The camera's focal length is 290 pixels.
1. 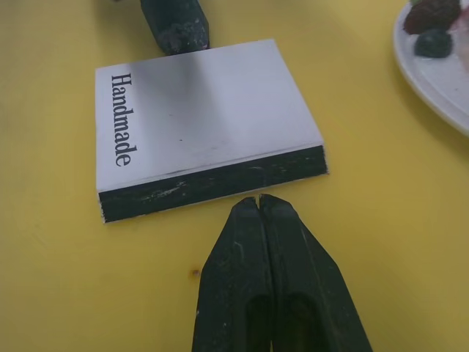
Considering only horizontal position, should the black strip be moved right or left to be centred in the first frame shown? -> right
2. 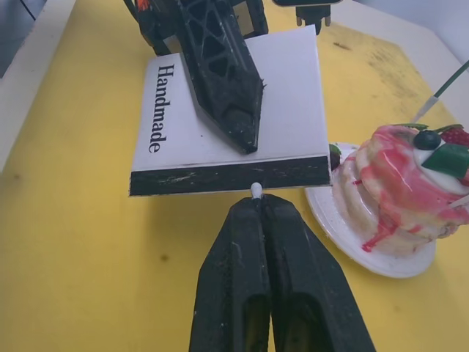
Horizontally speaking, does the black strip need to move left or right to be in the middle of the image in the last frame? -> left
